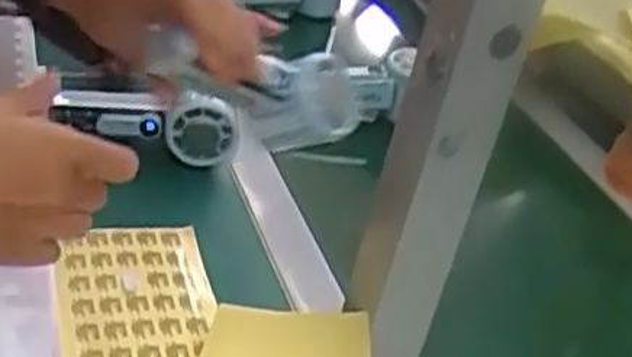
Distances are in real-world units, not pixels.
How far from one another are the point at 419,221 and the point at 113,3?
27.4 centimetres

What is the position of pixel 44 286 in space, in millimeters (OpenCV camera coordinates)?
(-161, 64, 556)

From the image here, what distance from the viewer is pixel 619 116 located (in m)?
0.94

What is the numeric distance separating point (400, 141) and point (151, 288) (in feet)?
0.71

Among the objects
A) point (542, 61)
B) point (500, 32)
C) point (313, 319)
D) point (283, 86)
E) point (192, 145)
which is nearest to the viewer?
point (500, 32)

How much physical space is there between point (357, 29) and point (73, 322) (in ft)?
3.83

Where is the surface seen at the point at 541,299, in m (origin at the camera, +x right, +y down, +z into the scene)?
(0.229, 0.123, 0.977)

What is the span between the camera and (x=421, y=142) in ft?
1.57

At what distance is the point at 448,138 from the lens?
46.4cm

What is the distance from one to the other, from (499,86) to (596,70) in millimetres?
515

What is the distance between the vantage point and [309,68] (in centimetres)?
61.2

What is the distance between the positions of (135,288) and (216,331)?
0.261 ft

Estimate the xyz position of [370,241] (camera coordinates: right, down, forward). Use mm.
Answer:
(31, 36, 543)

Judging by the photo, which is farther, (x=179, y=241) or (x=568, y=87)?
(x=568, y=87)

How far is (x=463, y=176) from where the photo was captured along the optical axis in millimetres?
488

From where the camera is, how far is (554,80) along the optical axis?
0.93m

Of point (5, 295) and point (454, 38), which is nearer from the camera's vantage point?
point (454, 38)

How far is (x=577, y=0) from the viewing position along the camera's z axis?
1.02 m

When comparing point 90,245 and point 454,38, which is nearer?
point 454,38

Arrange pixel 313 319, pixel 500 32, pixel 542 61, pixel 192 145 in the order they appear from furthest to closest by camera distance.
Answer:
pixel 542 61, pixel 192 145, pixel 313 319, pixel 500 32

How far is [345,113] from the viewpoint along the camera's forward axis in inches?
26.08

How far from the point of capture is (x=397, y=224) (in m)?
0.50

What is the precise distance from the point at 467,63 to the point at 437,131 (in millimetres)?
37
